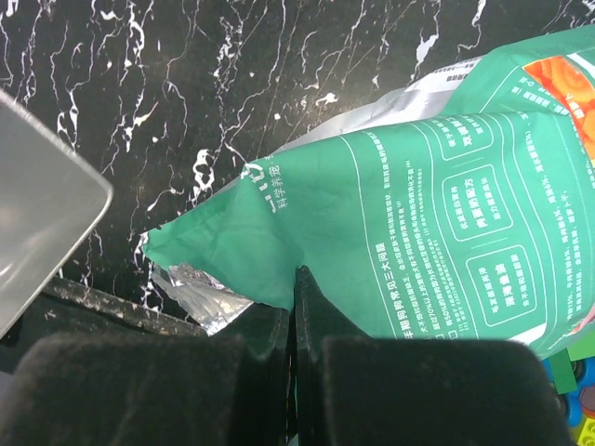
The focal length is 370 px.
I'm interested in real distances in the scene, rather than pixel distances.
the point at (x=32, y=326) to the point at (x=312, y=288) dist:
19.9 inches
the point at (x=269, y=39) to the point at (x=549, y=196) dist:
11.7 inches
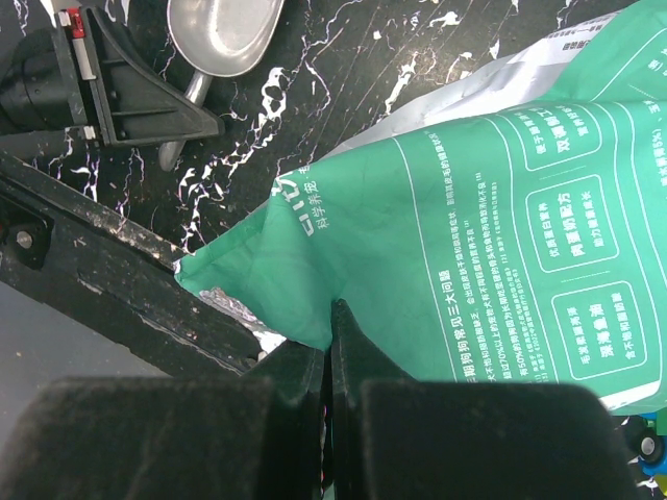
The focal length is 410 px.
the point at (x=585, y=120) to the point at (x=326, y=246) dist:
4.3 inches
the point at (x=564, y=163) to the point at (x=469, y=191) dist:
1.5 inches
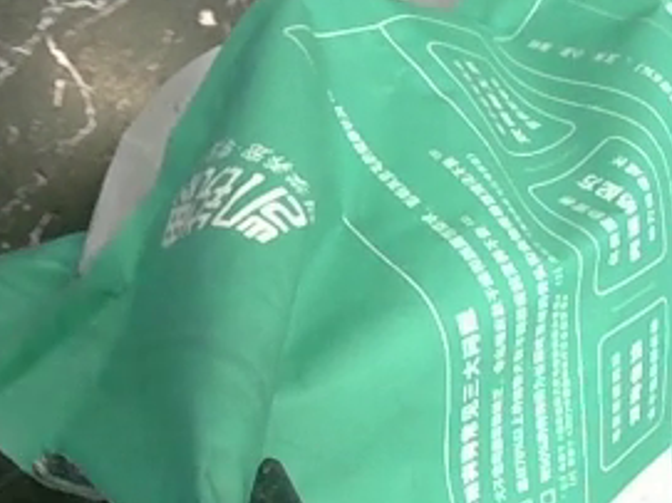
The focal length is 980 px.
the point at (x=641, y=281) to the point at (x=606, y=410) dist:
1.1 inches
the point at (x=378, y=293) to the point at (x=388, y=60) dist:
2.1 inches
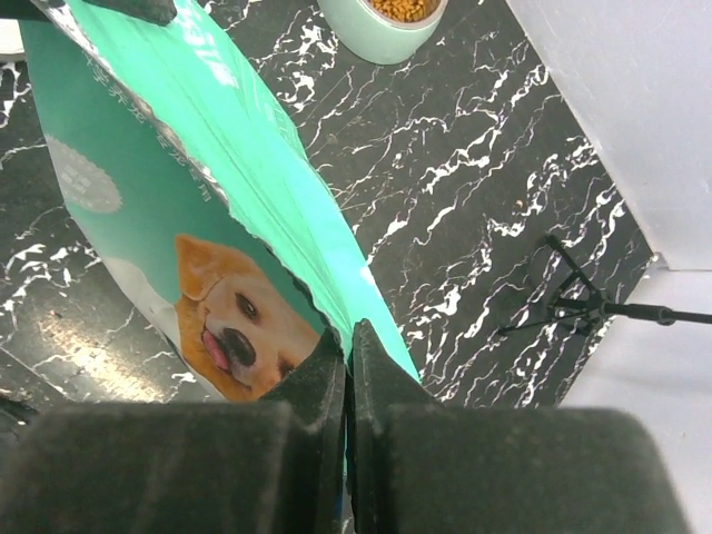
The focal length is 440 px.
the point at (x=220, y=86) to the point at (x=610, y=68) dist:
25.0 inches
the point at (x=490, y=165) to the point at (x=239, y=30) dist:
13.7 inches
